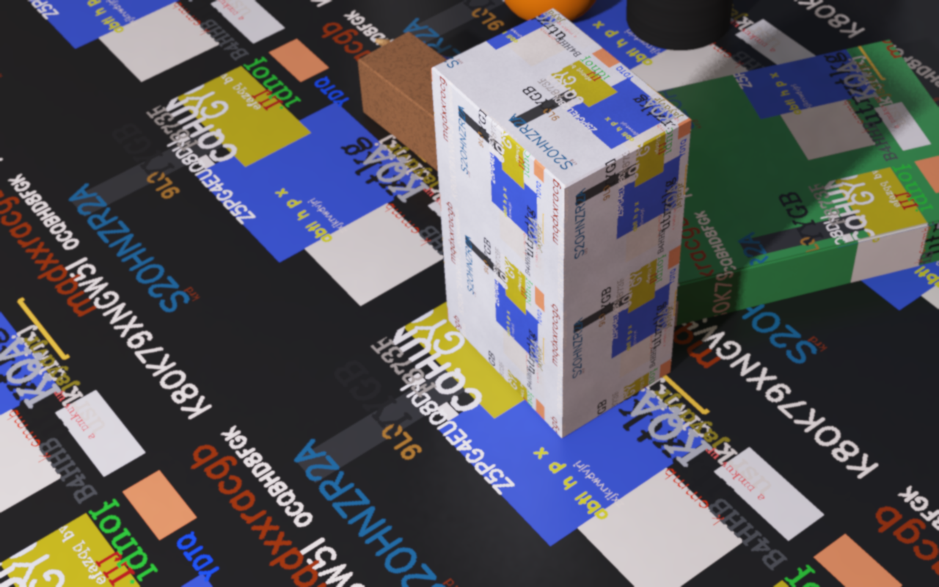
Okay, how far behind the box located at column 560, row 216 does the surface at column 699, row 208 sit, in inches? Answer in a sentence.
The depth gap between the box located at column 560, row 216 and the farther surface at column 699, row 208 is 6.3 in.
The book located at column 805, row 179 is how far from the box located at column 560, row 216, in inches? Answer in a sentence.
In the real scene, the box located at column 560, row 216 and the book located at column 805, row 179 are separated by 8.5 in, point to point.
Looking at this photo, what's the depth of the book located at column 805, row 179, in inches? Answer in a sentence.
The book located at column 805, row 179 is at a depth of 32.7 in.
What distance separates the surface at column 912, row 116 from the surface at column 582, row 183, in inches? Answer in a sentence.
Going straight from the surface at column 912, row 116 to the surface at column 582, row 183 covers 11.0 in.
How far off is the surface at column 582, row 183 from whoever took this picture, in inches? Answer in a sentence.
The distance between the camera and the surface at column 582, row 183 comes out to 25.6 in.
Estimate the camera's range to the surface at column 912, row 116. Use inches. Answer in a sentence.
The photo places the surface at column 912, row 116 at a depth of 33.8 in.
